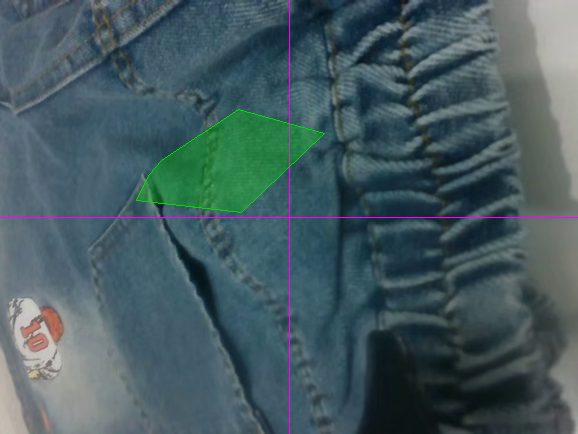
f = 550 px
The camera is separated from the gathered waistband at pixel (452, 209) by 0.13 m.
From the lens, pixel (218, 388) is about 0.23 m away.
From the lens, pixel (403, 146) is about 0.13 m away.
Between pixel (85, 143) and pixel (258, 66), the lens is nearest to pixel (258, 66).
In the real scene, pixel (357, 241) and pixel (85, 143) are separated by 0.17 m, point to point.
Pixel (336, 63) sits 0.14 m from the camera.
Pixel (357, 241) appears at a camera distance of 0.14 m.
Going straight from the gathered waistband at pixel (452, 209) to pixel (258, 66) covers 0.07 m.
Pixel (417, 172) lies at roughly 0.13 m from the camera.
